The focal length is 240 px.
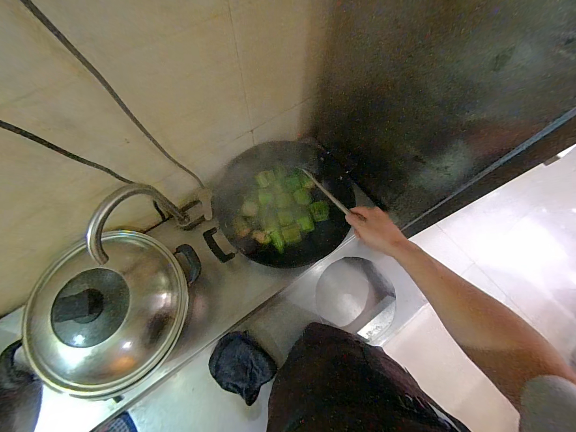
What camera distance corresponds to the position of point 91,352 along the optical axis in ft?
1.587

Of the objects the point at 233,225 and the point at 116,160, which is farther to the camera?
the point at 233,225

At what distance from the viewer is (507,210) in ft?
4.560

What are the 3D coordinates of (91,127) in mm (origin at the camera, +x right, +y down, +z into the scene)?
(-335, -150, 413)

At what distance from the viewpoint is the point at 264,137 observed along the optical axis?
2.371 feet

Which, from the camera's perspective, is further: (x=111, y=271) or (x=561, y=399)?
(x=111, y=271)

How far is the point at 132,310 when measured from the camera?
1.699 ft

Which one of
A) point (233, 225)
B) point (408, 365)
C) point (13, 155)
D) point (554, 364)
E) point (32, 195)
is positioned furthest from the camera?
point (408, 365)

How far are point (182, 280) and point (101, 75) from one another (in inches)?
16.64

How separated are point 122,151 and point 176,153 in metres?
0.109

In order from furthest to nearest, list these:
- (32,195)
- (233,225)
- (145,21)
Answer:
1. (233,225)
2. (32,195)
3. (145,21)

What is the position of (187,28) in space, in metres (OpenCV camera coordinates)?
(-0.159, -0.295, 0.382)

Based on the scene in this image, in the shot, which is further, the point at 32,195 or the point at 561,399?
the point at 32,195

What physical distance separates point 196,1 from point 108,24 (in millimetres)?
132

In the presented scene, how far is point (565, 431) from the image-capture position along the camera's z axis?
21.1cm

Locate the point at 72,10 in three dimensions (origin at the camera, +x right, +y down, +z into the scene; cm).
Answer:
(-25.0, -23.9, 28.1)

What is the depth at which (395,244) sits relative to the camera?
17.00 inches

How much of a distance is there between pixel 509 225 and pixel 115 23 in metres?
1.878

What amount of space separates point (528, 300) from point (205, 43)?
1.860 meters

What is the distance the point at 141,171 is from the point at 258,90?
0.331 m

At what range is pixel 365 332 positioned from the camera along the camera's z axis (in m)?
0.848

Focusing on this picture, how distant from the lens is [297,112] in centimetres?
71.7

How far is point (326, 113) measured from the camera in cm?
69.9
